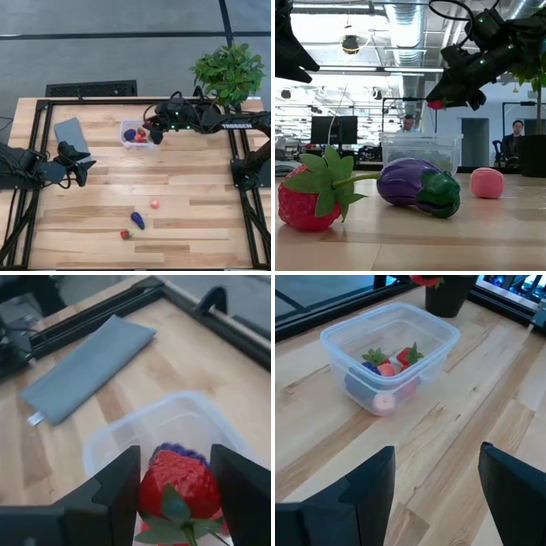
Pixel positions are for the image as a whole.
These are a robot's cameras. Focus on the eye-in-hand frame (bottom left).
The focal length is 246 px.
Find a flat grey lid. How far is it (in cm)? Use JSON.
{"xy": [88, 364], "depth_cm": 42.7}
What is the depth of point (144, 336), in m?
0.438
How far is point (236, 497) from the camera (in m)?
0.079
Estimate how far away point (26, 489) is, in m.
0.316
